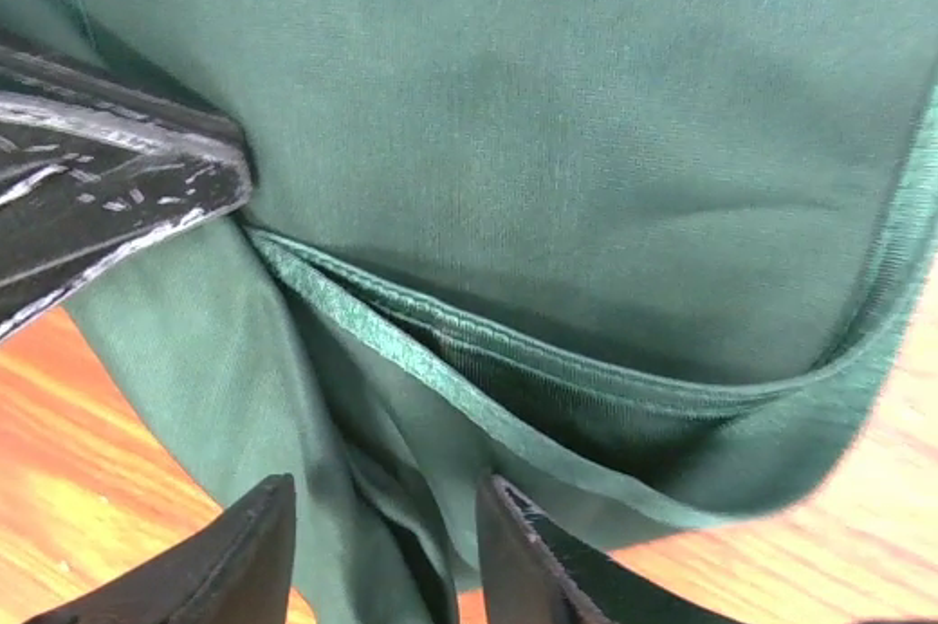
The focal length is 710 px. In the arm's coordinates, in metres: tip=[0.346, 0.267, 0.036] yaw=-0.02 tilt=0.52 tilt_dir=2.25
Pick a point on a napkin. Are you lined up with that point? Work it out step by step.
Napkin: pixel (377, 554)
Where the gripper would land: (404, 455)
Gap right in the picture ≈ -0.005 m
Gap up in the picture ≈ -0.026 m
Picture right, in the arm's axes = (cos(yaw), sin(yaw)) = (cos(-0.02), sin(-0.02)) = (1.000, -0.020)
Picture up, in the arm's axes = (-sin(yaw), cos(yaw)) = (0.020, 1.000)
Move = gap right · picture right + gap up · picture up = -0.005 · (1.000, -0.020) + (-0.026) · (0.020, 1.000) = (-0.006, -0.026) m
Goal = tip + move = (0.346, 0.267) + (-0.006, -0.026) = (0.340, 0.241) m
Distance to move = √((-0.006)² + (-0.026)²) = 0.027 m
Lined up (within 0.02 m)? 0.027 ≥ 0.02, so no
